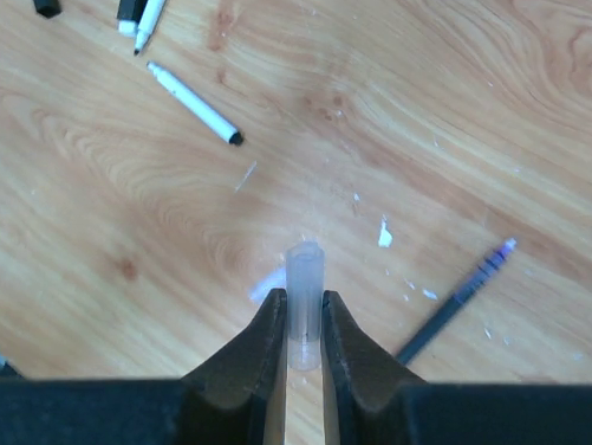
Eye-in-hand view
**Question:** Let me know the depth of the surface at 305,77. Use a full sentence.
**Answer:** The surface at 305,77 appears at a camera distance of 28.2 centimeters.

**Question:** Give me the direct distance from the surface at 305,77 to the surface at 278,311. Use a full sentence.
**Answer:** In the real scene, the surface at 305,77 and the surface at 278,311 are separated by 19.5 centimeters, point to point.

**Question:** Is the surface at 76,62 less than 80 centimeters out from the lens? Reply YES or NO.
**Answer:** YES

